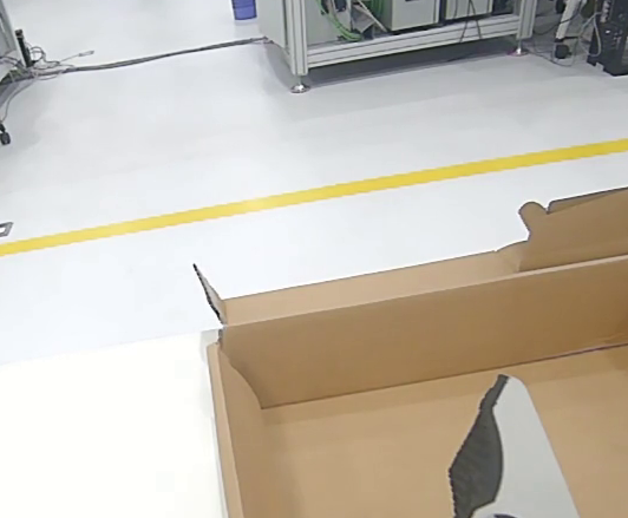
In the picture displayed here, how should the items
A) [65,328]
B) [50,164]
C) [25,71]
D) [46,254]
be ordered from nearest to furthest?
[65,328], [46,254], [50,164], [25,71]

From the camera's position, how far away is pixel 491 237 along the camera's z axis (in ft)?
6.28

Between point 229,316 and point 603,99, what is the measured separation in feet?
9.08

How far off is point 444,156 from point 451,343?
6.845ft

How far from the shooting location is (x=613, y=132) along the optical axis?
2.50 meters

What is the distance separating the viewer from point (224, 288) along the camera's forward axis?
1.76 metres

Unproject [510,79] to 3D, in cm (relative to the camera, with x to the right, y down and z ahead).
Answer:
(91.2, -83.7, 304.2)

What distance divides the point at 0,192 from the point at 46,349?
126.7 cm

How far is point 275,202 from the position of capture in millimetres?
2188

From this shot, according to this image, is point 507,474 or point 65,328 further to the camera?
point 65,328

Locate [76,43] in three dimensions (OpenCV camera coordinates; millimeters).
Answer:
(-1853, -1719, 4416)

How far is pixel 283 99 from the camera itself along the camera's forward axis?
303.6cm

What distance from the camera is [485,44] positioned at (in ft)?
11.50

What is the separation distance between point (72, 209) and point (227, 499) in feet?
7.37

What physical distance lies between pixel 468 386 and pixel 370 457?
9.5 centimetres

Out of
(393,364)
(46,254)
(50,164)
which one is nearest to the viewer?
(393,364)

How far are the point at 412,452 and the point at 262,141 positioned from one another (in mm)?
2408

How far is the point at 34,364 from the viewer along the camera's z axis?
448 millimetres

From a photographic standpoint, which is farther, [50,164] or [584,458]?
[50,164]

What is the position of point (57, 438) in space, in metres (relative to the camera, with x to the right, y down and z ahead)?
(-0.189, 0.132, 0.382)

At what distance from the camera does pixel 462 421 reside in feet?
1.26

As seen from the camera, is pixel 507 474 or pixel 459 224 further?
pixel 459 224

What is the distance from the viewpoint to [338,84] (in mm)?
3149
